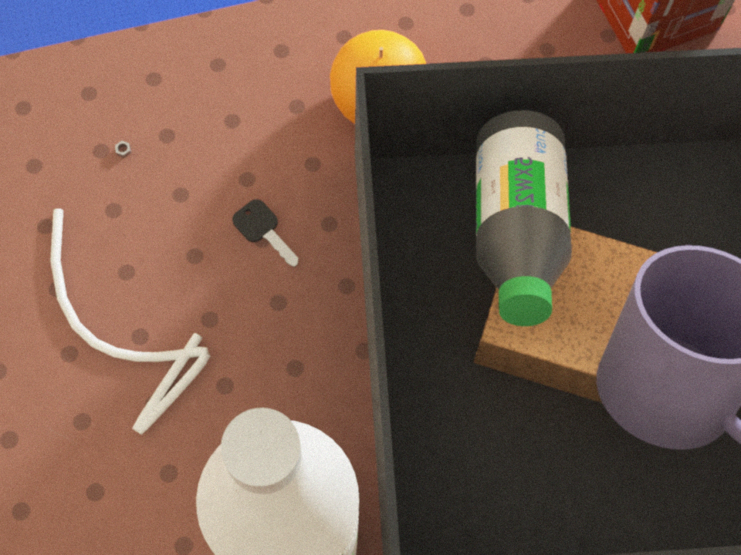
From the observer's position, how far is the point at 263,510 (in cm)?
49.3

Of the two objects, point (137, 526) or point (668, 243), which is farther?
point (668, 243)

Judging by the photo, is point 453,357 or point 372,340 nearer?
point 372,340

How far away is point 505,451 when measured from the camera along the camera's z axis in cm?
75.1

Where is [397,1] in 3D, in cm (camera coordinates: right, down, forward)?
(1.9, -20.2, 86.9)

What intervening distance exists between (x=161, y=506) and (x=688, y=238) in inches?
15.36

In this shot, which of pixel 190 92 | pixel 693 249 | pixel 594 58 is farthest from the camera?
pixel 190 92

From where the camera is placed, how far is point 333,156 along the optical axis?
2.706 feet

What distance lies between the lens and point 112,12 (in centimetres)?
167.1

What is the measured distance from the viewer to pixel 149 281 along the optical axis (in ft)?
2.592

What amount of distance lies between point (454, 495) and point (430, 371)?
0.267 feet

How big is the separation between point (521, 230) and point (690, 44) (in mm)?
276

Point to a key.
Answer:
(262, 228)

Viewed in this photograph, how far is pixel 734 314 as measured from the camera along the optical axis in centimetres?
67.9

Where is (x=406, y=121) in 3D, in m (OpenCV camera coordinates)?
(0.023, -0.102, 0.773)

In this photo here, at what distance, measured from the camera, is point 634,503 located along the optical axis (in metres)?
0.741

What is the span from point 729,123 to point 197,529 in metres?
0.443

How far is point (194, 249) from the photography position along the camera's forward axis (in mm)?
799
